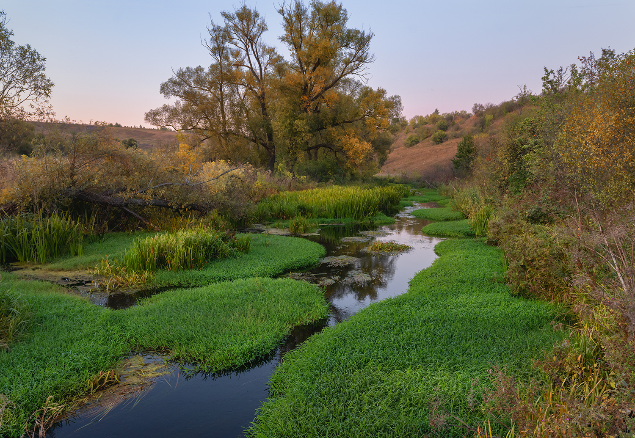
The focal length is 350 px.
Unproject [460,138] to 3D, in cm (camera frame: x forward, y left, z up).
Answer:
(6247, -2552, 1432)

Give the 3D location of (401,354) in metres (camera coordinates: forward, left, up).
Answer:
(3.54, -0.85, -1.37)

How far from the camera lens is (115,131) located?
10.0 m

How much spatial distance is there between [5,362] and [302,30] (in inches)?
1045

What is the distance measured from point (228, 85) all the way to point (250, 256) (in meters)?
22.0

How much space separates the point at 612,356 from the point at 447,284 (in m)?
3.75

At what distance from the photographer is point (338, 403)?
2865mm

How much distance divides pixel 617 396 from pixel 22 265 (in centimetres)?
897

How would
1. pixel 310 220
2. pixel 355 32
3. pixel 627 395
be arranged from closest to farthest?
pixel 627 395
pixel 310 220
pixel 355 32

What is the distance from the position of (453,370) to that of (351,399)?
1016 mm

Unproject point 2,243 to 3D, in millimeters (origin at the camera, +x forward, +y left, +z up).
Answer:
(6973, 6265, -488)

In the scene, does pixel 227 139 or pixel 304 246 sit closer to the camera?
pixel 304 246

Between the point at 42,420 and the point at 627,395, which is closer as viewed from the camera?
the point at 627,395

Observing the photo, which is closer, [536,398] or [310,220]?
[536,398]

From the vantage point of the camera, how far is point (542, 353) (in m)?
3.34

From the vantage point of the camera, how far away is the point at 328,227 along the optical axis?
13.0m

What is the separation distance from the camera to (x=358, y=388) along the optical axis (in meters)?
3.01

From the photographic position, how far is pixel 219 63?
25.6 meters

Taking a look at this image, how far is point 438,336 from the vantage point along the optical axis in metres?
3.90

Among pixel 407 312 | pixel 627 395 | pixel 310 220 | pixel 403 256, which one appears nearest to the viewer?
pixel 627 395

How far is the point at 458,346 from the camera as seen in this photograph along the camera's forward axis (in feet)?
12.0

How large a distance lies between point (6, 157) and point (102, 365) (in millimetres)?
10927

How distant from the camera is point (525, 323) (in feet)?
13.6
